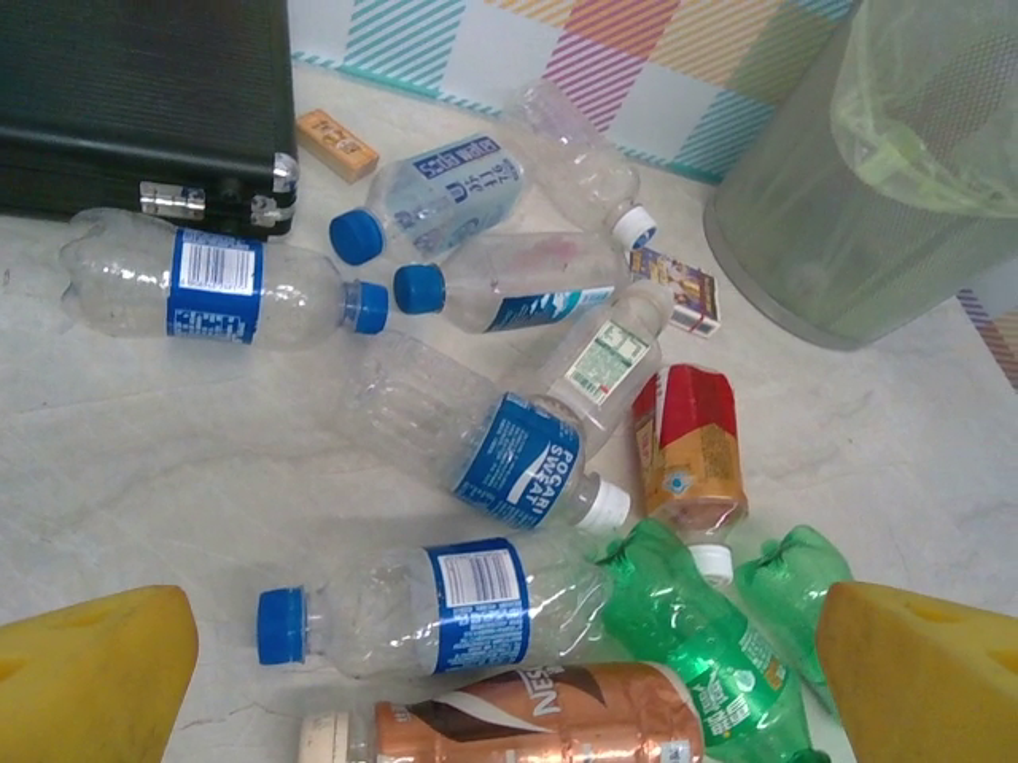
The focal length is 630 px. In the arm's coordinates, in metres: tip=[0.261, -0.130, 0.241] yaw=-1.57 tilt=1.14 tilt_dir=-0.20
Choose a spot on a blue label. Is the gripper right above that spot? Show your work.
Blue label: pixel (479, 576)
Where the gripper would land: below the image
Error right in the image ≈ 0.059 m
Error up in the image ≈ 0.070 m
Image right, in the arm's axes = (cos(yaw), sin(yaw)) = (cos(-1.57), sin(-1.57)) = (0.001, -1.000)
Image up, in the arm's axes = (-sin(yaw), cos(yaw)) = (1.000, 0.001)
Move = error right × image right + error up × image up = 0.059 × (0.001, -1.000) + 0.070 × (1.000, 0.001) = (0.070, -0.059) m
New position = tip + move = (0.261, -0.130) + (0.070, -0.059) = (0.331, -0.189) m
Distance to move = √(0.070² + (-0.059)²) = 0.092 m
Lined up (within 0.02 m)? 0.092 ≥ 0.02, so no
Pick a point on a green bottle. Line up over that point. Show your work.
Green bottle: pixel (665, 612)
Where the gripper would land: below the image
Error right in the image ≈ 0.159 m
Error up in the image ≈ 0.066 m
Image right, in the arm's axes = (cos(yaw), sin(yaw)) = (cos(-1.57), sin(-1.57)) = (0.001, -1.000)
Image up, in the arm's axes = (-sin(yaw), cos(yaw)) = (1.000, 0.001)
Move = error right × image right + error up × image up = 0.159 × (0.001, -1.000) + 0.066 × (1.000, 0.001) = (0.066, -0.159) m
New position = tip + move = (0.261, -0.130) + (0.066, -0.159) = (0.327, -0.289) m
Distance to move = √(0.066² + (-0.159)²) = 0.172 m
Already lined up (within 0.02 m)? 0.172 ≥ 0.02, so no
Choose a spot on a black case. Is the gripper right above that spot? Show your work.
Black case: pixel (147, 107)
Where the gripper would land: below the image
Error right in the image ≈ -0.141 m
Error up in the image ≈ 0.291 m
Image right, in the arm's axes = (cos(yaw), sin(yaw)) = (cos(-1.57), sin(-1.57)) = (0.001, -1.000)
Image up, in the arm's axes = (-sin(yaw), cos(yaw)) = (1.000, 0.001)
Move = error right × image right + error up × image up = -0.141 × (0.001, -1.000) + 0.291 × (1.000, 0.001) = (0.291, 0.141) m
New position = tip + move = (0.261, -0.130) + (0.291, 0.141) = (0.552, 0.011) m
Distance to move = √(0.291² + 0.141²) = 0.323 m
Lined up (within 0.02 m)? 0.323 ≥ 0.02, so no
